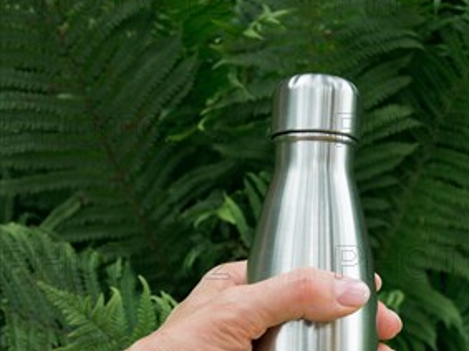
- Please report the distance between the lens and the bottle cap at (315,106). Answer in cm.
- 61.0 cm.
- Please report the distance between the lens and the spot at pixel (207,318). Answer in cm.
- 62.4 cm.
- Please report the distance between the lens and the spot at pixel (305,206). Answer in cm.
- 61.6 cm.
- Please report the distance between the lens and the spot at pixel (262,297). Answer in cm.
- 60.5 cm.
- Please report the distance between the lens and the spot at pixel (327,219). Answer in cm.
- 61.8 cm.
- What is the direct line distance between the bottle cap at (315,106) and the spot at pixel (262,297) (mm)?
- 101 mm.
